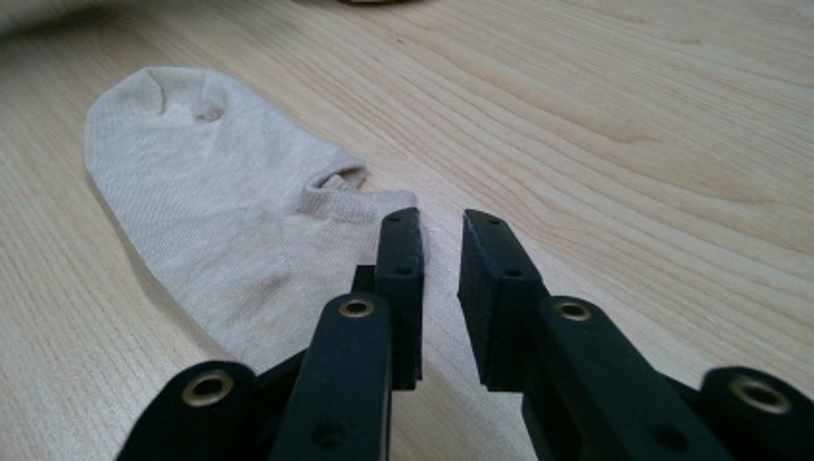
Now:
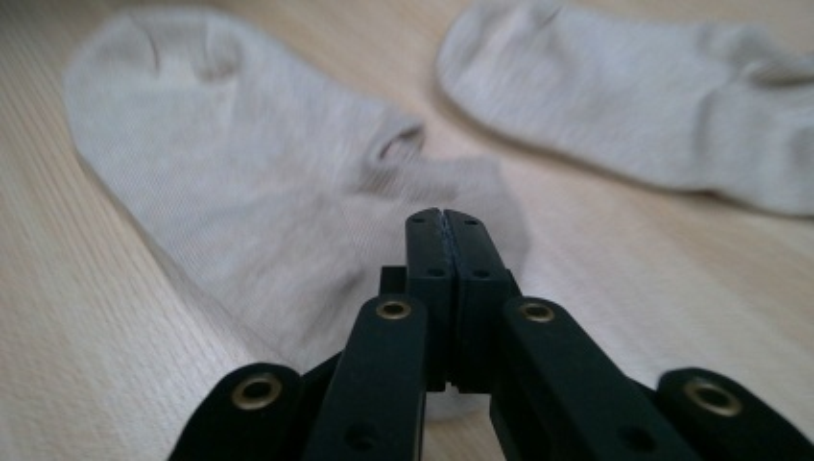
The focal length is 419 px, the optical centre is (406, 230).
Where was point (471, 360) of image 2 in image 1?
on the gripper
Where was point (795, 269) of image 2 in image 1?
[630, 251]
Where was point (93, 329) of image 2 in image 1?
[32, 364]
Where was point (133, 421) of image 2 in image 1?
[67, 438]
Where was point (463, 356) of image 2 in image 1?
on the gripper
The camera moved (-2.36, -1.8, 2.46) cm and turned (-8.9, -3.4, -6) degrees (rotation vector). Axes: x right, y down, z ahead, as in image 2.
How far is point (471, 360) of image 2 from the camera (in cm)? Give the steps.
Match in image 1: it moves with the camera, so can't triangulate
Depth by eye ~ 7.6 cm
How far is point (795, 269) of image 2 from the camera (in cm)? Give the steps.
Match in image 1: (630, 251)
Lens distortion: small
Without the rotation = (630, 251) rotated by (8.9, 3.4, 6) degrees = (663, 211)
Parallax in x = 663 - 795 = -132 px
Pixels from centre = 663 - 406 = 257 px
Depth = (focal length * move right - pixels from centre * move ahead) / parallax = (419 * (-2.36) - 257 * 2.46) / (-132) = (-988.84 - 632.22) / (-132) = -1621.06 / (-132) = 12.3 cm
